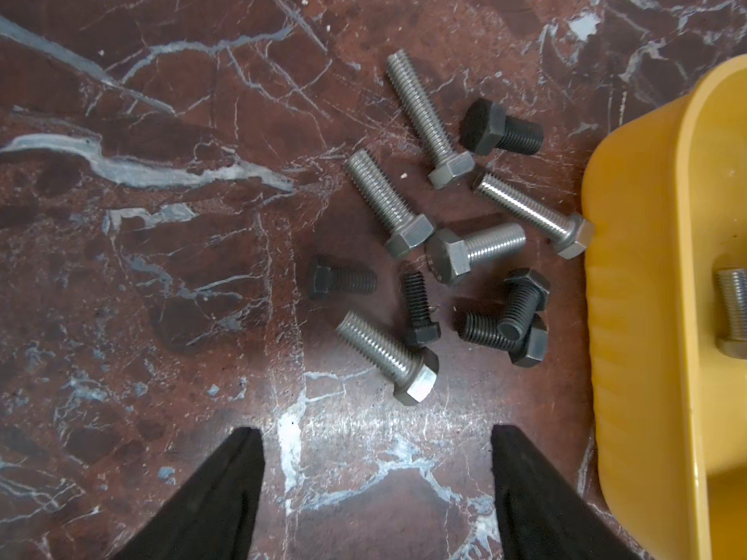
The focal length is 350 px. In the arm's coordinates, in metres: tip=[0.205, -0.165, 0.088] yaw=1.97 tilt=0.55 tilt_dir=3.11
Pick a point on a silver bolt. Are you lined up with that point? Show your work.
Silver bolt: pixel (566, 229)
Where the gripper would land: (335, 361)
Gap right in the image ≈ 0.120 m
Gap up in the image ≈ 0.060 m
Image right, in the arm's axes = (cos(yaw), sin(yaw)) = (cos(1.97), sin(1.97)) = (-0.389, 0.921)
Image up, in the arm's axes = (-sin(yaw), cos(yaw)) = (-0.921, -0.389)
Move = gap right × image right + gap up × image up = 0.120 × (-0.389, 0.921) + 0.060 × (-0.921, -0.389) = (-0.102, 0.087) m
New position = tip + move = (0.205, -0.165) + (-0.102, 0.087) = (0.103, -0.078) m
Distance to move = √((-0.102)² + 0.087²) = 0.134 m
Lined up (within 0.02 m)? 0.134 ≥ 0.02, so no
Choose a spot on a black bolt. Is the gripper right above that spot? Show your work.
Black bolt: pixel (490, 129)
Where the gripper would land: (335, 361)
Gap right in the image ≈ 0.070 m
Gap up in the image ≈ 0.104 m
Image right, in the arm's axes = (cos(yaw), sin(yaw)) = (cos(1.97), sin(1.97)) = (-0.389, 0.921)
Image up, in the arm's axes = (-sin(yaw), cos(yaw)) = (-0.921, -0.389)
Move = gap right × image right + gap up × image up = 0.070 × (-0.389, 0.921) + 0.104 × (-0.921, -0.389) = (-0.123, 0.024) m
New position = tip + move = (0.205, -0.165) + (-0.123, 0.024) = (0.082, -0.141) m
Distance to move = √((-0.123)² + 0.024²) = 0.125 m
Lined up (within 0.02 m)? 0.125 ≥ 0.02, so no
